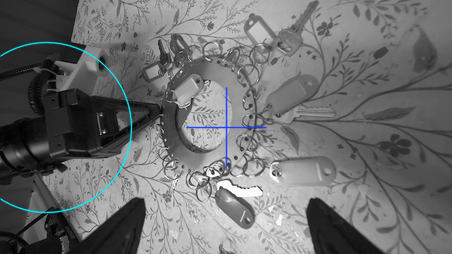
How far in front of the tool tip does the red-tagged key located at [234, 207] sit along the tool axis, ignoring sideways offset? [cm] Around 5.5 cm
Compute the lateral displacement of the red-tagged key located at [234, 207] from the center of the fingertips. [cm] 1.0 cm to the right
